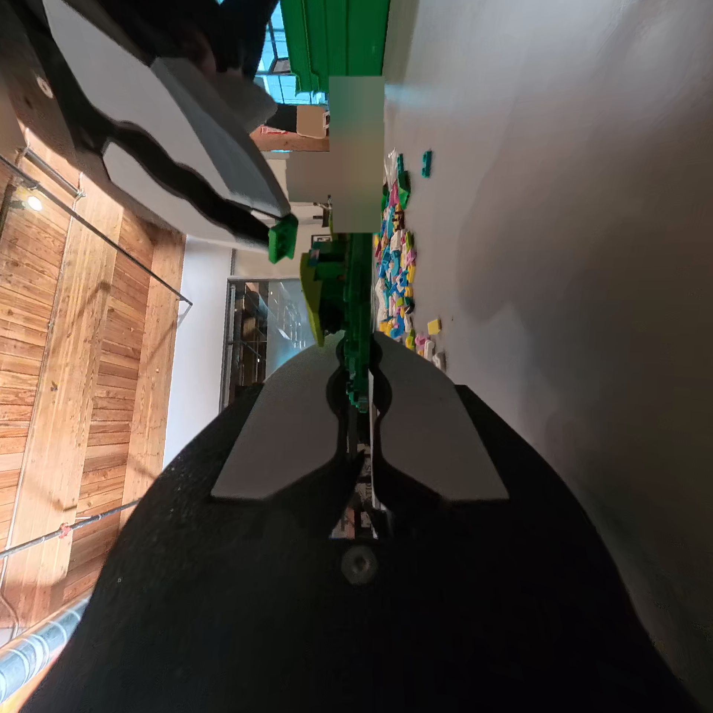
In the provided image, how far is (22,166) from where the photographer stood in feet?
8.336

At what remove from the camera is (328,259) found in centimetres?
11.1

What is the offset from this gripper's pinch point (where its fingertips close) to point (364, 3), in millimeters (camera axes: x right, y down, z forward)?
(10, -408, 210)

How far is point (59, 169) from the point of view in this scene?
2.861 m

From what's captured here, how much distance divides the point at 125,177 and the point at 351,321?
138 millimetres

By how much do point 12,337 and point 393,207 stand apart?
137.88 inches

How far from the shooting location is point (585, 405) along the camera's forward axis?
0.078 metres

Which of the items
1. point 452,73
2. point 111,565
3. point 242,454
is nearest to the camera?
point 111,565

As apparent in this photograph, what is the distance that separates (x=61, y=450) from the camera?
252.6 cm

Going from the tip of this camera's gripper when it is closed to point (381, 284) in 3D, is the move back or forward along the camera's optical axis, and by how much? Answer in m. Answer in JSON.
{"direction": "forward", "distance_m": 0.250}

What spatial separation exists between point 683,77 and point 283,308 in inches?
175.86

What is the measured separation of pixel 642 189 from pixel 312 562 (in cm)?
9.7

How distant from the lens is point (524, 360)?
104mm

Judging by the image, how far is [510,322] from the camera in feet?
0.369

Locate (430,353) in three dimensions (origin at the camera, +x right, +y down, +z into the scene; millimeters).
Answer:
(51, -2, 206)

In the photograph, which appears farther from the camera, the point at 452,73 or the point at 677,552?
the point at 452,73

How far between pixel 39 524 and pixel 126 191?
11.817 feet

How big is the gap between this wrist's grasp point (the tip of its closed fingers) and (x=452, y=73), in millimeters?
158

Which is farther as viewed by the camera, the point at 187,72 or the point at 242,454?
the point at 187,72

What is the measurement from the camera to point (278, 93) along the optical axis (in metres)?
4.059

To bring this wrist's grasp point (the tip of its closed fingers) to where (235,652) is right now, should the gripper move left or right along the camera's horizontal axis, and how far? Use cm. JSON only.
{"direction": "left", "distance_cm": 1.7}

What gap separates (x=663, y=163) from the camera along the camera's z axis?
58mm

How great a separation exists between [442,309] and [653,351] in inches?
5.17

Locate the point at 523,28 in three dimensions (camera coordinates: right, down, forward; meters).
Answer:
(0.057, -0.111, 0.101)

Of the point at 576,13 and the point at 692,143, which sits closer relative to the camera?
the point at 692,143

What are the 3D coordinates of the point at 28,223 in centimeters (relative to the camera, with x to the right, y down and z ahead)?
(-280.2, -113.7, 255.5)

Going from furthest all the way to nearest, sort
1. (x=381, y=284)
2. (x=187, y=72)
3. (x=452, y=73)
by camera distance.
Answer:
(x=381, y=284) → (x=452, y=73) → (x=187, y=72)
